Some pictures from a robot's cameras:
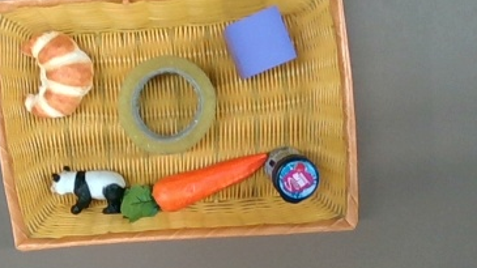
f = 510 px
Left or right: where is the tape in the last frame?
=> Left
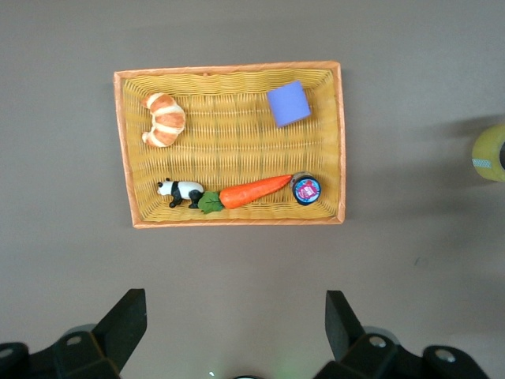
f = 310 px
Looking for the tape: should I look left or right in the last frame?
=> Right
